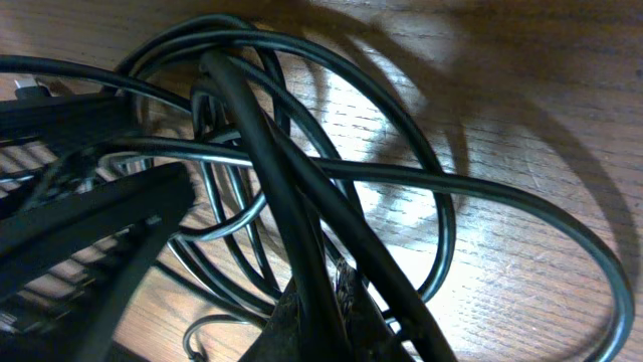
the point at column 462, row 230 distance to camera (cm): 11
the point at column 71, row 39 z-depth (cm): 13
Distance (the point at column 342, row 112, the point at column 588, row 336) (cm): 11
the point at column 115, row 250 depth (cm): 9
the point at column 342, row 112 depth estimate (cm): 10
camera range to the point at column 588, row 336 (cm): 11
